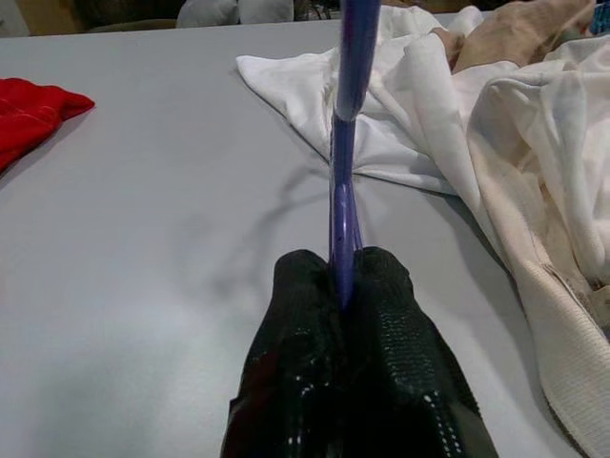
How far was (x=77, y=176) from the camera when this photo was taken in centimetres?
27.9

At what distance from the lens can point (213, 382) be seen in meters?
0.160

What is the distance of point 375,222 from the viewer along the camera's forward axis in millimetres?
234

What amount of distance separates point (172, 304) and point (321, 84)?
0.839 feet

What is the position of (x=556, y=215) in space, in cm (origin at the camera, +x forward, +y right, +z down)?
(18.5, 12.2, -0.5)

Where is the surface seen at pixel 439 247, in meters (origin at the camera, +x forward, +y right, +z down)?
(0.217, 0.076, 0.012)

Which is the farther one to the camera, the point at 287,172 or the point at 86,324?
the point at 287,172

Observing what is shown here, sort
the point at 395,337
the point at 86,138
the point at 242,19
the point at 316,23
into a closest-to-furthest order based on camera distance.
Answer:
the point at 395,337 < the point at 86,138 < the point at 316,23 < the point at 242,19

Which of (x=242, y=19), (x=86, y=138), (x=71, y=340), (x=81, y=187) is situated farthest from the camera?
(x=242, y=19)

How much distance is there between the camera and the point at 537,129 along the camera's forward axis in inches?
7.56

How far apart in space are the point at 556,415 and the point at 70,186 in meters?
0.305

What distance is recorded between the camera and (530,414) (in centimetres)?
14.8

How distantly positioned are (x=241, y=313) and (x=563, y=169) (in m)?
0.167

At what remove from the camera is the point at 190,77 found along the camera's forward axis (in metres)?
0.419

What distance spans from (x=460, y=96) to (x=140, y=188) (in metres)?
0.225

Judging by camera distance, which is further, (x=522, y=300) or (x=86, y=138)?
(x=86, y=138)

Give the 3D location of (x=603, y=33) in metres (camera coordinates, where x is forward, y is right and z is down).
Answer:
(0.248, 0.193, -0.123)

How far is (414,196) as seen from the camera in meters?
0.252

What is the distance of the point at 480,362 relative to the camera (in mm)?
164

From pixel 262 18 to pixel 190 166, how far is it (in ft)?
3.340

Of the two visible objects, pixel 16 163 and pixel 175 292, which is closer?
pixel 175 292

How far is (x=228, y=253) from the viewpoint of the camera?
0.217 meters

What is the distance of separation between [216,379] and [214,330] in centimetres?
2.4
